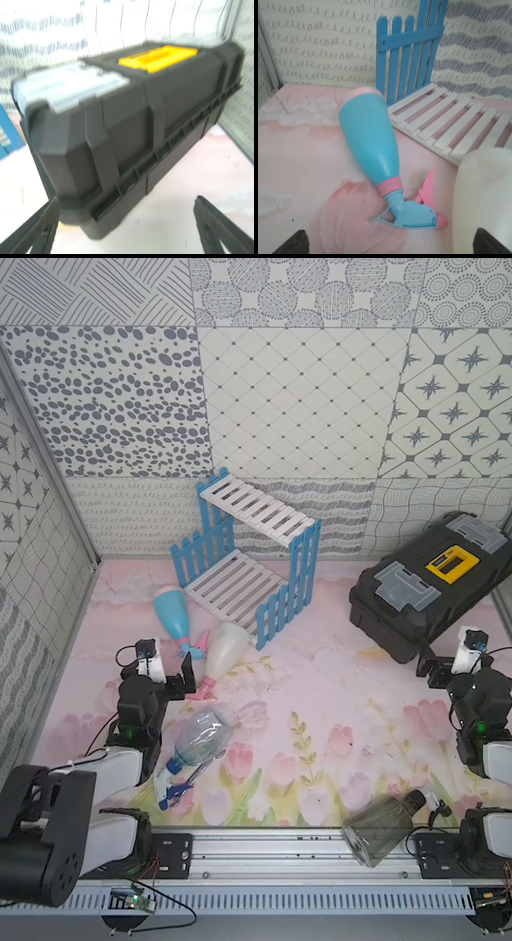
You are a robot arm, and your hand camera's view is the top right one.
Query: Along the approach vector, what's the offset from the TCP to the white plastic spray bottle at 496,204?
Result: About 5.9 cm
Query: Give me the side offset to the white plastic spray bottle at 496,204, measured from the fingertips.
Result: Right 10.2 cm
